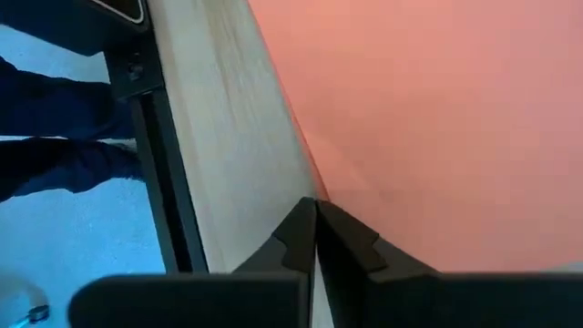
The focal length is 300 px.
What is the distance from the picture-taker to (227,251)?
4.96 inches

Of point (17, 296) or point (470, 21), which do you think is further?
point (17, 296)

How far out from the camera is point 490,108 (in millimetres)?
102

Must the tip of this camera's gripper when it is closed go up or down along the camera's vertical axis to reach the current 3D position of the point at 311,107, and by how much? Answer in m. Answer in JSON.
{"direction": "up", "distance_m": 0.041}

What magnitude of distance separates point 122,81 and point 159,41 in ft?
0.08

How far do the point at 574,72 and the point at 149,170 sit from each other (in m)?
0.17

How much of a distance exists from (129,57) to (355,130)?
10.6cm

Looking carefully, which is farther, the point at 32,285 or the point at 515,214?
the point at 32,285

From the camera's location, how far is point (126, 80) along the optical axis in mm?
135

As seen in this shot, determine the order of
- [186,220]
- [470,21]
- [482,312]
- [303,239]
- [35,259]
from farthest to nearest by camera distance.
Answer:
[35,259]
[186,220]
[470,21]
[303,239]
[482,312]

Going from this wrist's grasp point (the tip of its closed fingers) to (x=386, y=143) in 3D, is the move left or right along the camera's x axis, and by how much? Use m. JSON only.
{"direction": "right", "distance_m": 0.025}

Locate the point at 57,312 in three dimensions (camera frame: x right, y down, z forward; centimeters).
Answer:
(-70.9, 44.9, 88.9)

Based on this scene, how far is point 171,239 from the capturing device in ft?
0.44

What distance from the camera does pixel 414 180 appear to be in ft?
0.35

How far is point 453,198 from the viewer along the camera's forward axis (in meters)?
0.11

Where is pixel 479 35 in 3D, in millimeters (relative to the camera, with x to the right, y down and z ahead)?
(66, -45, 102)

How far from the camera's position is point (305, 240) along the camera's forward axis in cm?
7.1

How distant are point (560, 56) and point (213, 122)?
5.00 inches

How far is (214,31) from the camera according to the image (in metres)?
0.12

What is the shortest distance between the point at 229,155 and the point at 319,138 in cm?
3.9

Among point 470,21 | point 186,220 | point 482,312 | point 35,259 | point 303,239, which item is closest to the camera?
point 482,312

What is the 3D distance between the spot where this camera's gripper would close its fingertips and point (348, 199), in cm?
1.3

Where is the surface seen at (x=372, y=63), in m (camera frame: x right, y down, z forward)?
(0.031, -0.038, 0.111)

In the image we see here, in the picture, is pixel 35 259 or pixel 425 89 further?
pixel 35 259

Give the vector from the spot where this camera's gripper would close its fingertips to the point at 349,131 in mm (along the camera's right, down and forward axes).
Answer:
(12, -31, 4)

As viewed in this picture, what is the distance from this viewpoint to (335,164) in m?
0.11

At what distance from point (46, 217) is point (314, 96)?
1096 millimetres
